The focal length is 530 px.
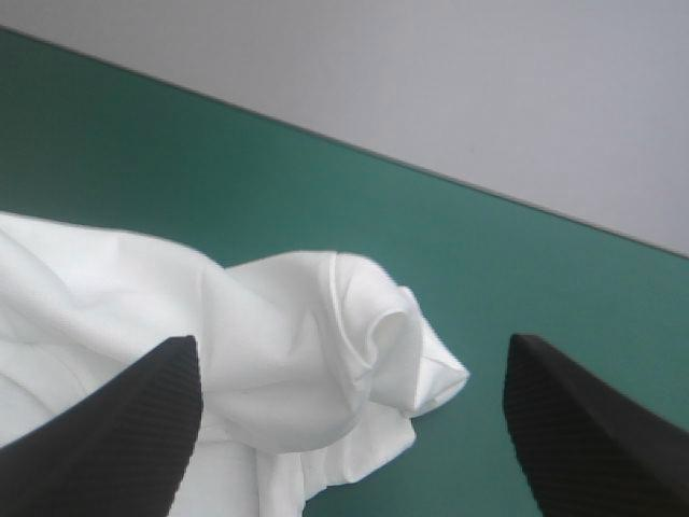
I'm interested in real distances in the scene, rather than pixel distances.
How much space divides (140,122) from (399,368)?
0.778 ft

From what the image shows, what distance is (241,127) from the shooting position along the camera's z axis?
14.51 inches

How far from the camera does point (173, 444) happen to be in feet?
0.347

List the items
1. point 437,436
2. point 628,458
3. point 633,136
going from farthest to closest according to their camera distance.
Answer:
point 633,136 → point 437,436 → point 628,458

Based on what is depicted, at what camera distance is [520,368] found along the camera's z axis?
0.366ft

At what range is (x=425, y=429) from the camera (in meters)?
0.302

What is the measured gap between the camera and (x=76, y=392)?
291 millimetres

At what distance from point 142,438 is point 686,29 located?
1.708 feet

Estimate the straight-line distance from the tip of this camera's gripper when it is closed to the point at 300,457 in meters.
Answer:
0.191

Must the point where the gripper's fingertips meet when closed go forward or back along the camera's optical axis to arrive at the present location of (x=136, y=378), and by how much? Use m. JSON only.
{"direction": "back", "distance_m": 0.026}

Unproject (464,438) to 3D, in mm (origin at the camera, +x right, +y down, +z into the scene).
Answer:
(68, 116, 302)

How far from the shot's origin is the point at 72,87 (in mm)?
369

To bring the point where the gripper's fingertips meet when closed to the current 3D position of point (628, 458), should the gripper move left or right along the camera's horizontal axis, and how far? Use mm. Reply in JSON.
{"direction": "right", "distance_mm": 38}

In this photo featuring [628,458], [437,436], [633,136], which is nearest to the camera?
[628,458]

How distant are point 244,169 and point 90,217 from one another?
0.326 ft

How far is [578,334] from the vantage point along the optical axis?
13.04 inches

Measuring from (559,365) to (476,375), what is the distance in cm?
22.6

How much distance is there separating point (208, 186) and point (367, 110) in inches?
5.04

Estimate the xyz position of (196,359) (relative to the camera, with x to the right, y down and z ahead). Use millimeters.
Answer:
(-33, 28, 120)

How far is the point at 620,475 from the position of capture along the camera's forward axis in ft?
0.247

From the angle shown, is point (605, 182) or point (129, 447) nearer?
point (129, 447)

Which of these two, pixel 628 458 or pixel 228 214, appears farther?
pixel 228 214

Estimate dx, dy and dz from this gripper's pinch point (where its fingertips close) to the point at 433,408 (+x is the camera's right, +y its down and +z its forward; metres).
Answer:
(0.050, 0.069, 0.184)

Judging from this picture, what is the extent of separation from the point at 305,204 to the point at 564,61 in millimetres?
242

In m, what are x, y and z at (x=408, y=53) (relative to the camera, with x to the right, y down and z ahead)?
(0.051, -0.140, 0.413)

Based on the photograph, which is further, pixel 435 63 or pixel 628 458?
pixel 435 63

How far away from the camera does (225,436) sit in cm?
28.8
